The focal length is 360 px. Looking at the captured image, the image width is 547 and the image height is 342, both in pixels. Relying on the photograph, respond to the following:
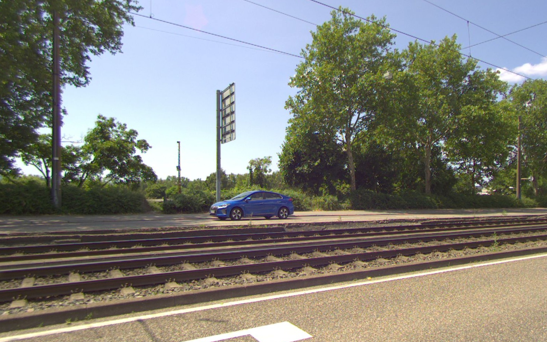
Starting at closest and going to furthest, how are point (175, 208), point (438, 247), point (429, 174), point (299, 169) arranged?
point (438, 247) → point (175, 208) → point (299, 169) → point (429, 174)

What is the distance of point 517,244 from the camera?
9912mm

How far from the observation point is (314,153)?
31665 mm

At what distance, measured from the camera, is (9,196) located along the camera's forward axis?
18.2m

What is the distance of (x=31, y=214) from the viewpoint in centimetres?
1715

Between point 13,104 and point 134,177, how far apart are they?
1017 cm

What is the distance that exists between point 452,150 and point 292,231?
36684 millimetres

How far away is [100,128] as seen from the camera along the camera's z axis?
2823 centimetres

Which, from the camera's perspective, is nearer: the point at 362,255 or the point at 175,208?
the point at 362,255

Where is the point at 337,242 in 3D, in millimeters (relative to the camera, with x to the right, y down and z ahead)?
(1718, 1856, 9668)

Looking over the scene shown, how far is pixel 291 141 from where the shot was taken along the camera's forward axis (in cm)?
3216

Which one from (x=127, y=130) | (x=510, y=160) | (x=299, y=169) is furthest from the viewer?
(x=510, y=160)

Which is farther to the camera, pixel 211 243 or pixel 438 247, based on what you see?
pixel 438 247

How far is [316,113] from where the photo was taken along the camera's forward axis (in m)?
32.0

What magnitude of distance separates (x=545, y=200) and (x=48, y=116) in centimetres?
5843

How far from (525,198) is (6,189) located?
2141 inches

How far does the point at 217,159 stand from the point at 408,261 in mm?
18917

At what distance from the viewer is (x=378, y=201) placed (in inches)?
1257

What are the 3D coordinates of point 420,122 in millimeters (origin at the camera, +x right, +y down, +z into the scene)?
(14368, -4560, 35485)

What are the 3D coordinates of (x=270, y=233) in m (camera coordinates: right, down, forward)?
(-0.09, 2.03, 12.12)

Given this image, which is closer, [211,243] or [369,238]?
[211,243]

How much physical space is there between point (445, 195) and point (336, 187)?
11.9 meters

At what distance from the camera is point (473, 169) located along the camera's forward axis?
4307cm
